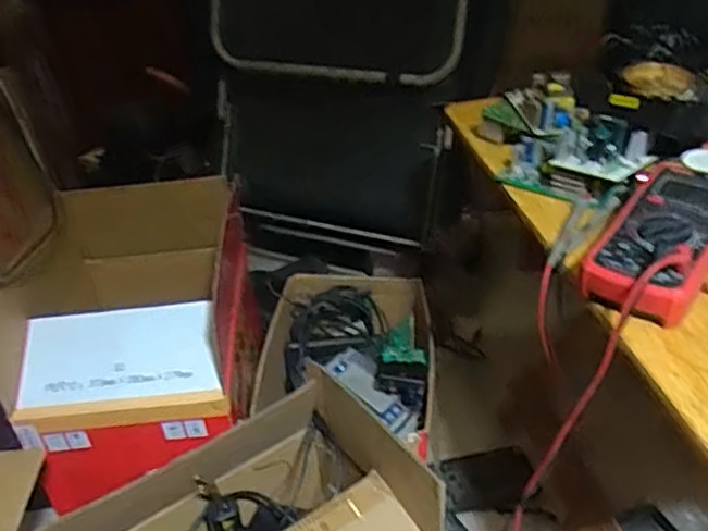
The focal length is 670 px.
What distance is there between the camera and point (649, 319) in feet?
1.700

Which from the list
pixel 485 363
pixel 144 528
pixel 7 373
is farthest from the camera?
pixel 485 363

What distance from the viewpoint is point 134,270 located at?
1172mm

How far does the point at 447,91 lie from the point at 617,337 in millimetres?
709

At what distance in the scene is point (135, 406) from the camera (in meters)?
0.874

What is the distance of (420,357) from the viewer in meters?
1.037

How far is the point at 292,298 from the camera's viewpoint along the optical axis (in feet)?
3.867

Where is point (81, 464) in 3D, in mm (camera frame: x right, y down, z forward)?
(-371, 270, 912)

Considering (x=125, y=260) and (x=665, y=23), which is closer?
(x=125, y=260)

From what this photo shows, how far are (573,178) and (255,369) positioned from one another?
607 millimetres

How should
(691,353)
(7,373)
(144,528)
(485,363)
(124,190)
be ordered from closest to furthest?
1. (691,353)
2. (144,528)
3. (7,373)
4. (124,190)
5. (485,363)

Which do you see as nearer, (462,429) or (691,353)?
(691,353)

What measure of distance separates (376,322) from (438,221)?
0.216 m

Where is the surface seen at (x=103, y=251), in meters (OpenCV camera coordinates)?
(-0.429, -0.023, 1.151)

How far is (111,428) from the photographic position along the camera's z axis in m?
0.904

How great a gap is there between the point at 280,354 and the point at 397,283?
0.831 feet

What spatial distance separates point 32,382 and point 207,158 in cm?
78.0

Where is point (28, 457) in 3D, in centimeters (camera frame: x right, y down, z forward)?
(-39.1, 23.1, 80.7)

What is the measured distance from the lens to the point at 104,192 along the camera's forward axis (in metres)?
1.081

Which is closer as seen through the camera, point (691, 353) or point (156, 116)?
point (691, 353)

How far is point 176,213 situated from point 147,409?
0.357 metres

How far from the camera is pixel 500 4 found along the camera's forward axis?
1047mm

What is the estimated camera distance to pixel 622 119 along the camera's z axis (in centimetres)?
70.8
